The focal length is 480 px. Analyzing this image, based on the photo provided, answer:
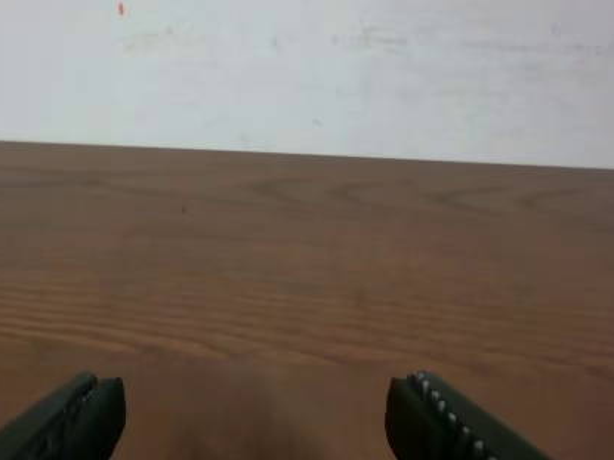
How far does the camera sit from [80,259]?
40.0 cm

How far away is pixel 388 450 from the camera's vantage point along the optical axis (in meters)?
0.274

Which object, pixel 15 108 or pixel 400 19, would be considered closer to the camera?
pixel 400 19

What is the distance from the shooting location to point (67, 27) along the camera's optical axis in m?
0.532

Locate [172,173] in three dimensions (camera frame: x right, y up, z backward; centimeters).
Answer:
(-15.9, 6.6, -55.3)

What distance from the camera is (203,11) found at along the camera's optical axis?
529 millimetres

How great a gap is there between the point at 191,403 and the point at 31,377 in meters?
0.107

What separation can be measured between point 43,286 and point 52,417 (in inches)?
13.64

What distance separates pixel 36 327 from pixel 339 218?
0.293m

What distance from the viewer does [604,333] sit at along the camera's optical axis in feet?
1.232

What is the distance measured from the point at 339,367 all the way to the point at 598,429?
15.4 cm

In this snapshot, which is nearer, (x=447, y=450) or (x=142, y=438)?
(x=447, y=450)

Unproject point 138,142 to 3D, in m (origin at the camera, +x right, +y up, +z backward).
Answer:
(-0.221, 0.114, -0.608)

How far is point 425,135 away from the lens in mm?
608

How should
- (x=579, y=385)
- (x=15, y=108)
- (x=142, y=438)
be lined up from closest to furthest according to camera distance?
(x=142, y=438) < (x=579, y=385) < (x=15, y=108)

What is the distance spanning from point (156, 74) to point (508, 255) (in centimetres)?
43.4

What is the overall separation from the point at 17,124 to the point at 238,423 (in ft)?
1.729

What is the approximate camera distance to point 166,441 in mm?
265

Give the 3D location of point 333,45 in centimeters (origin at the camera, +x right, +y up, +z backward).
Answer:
(2.9, 21.0, -55.1)

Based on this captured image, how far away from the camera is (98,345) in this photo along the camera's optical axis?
320 mm

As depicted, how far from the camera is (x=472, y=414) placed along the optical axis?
0.077 m

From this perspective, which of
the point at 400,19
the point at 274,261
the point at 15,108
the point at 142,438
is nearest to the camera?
the point at 142,438

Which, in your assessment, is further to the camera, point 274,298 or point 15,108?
point 15,108
